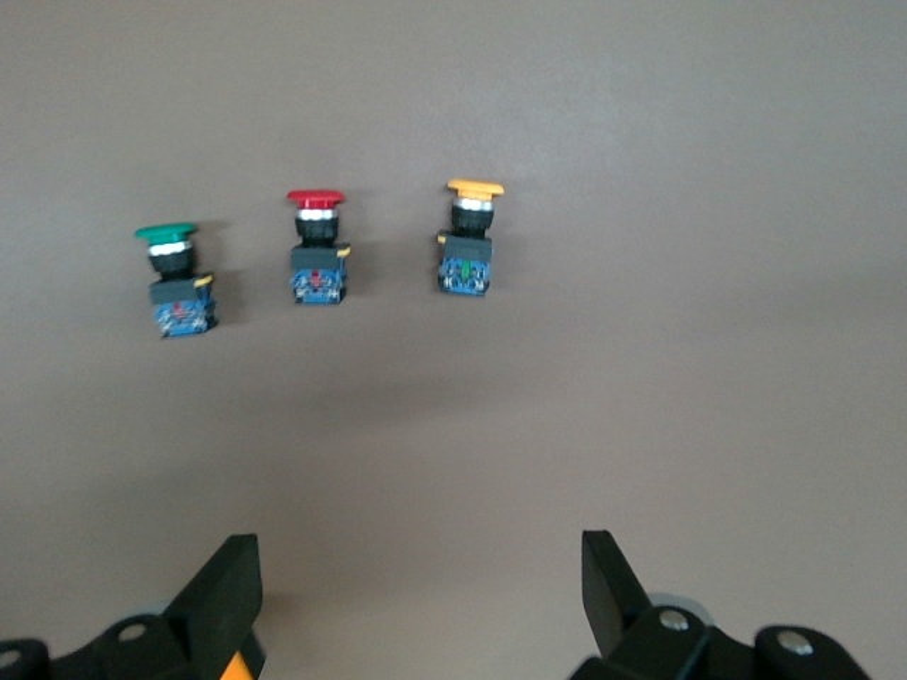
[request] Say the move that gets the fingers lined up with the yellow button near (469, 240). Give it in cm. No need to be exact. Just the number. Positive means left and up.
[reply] -2, 10
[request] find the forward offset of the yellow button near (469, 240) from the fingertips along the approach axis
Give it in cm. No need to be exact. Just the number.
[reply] 23
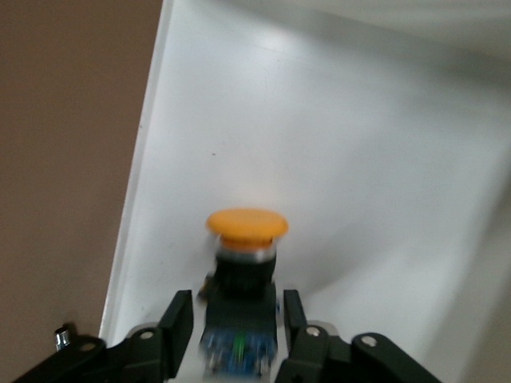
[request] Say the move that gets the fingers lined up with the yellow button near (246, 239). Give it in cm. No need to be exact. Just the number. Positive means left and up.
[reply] -1, 4
